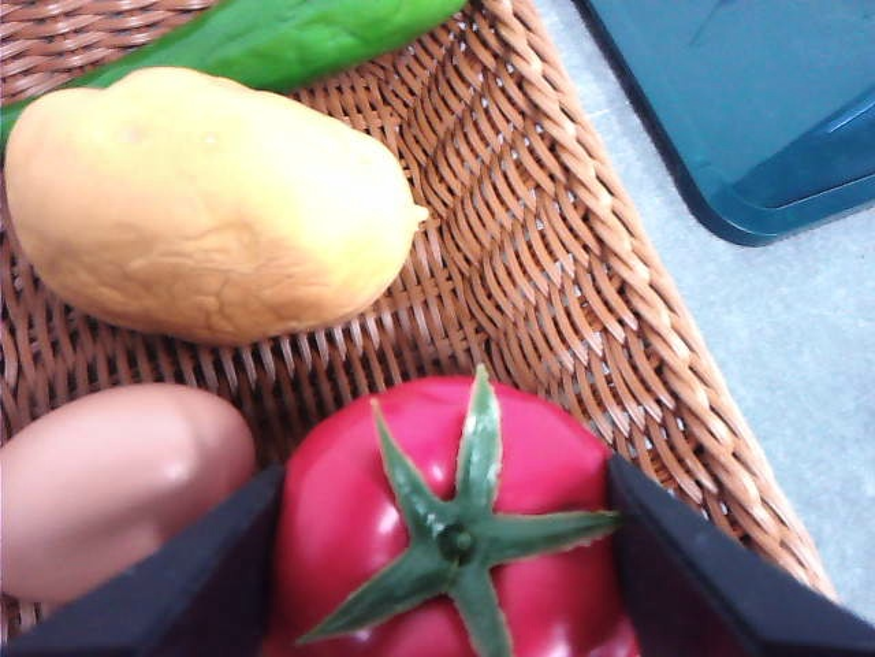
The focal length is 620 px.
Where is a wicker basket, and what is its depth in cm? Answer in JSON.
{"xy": [587, 273], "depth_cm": 16.3}
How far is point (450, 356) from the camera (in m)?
0.20
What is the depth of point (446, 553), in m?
0.09
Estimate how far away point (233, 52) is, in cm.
17.6
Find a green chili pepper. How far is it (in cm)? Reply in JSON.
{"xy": [301, 33], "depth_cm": 17.4}
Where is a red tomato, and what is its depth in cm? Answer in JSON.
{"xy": [342, 527], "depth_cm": 9.1}
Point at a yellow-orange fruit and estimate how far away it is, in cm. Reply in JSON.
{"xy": [205, 205], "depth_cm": 13.7}
